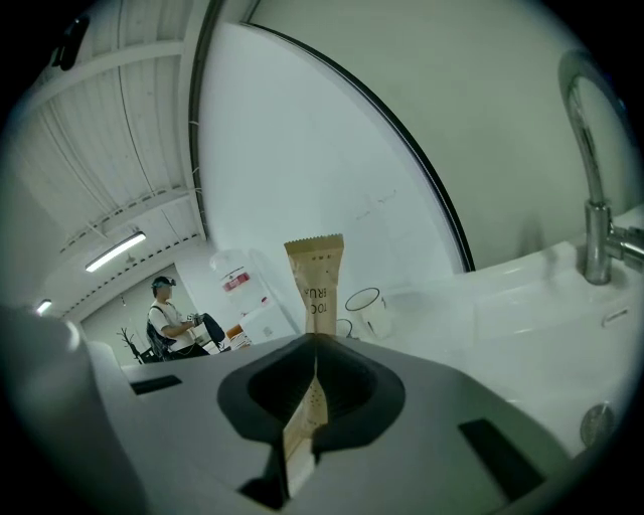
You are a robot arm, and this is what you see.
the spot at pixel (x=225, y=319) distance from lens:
302.2cm
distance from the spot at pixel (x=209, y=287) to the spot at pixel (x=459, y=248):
398.8cm
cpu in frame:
false
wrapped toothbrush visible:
true
